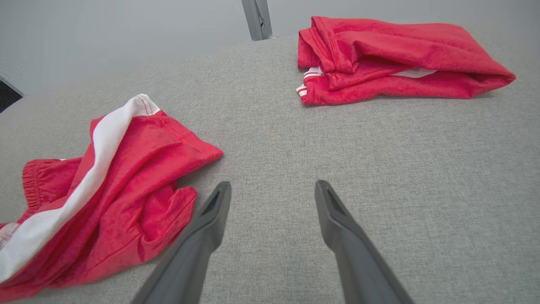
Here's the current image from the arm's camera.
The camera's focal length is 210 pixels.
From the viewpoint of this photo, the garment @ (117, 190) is 16.9 cm away.
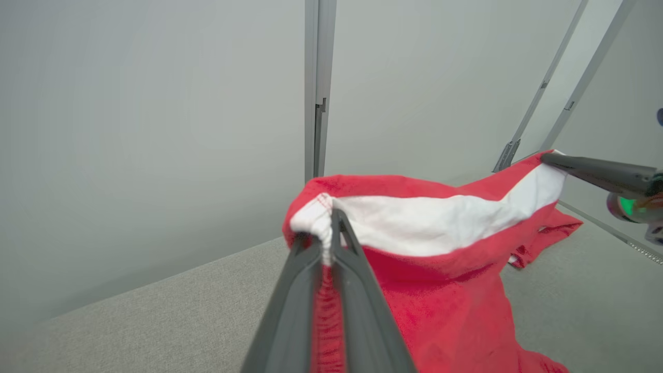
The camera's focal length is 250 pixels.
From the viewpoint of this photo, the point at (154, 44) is 38.6 cm away.
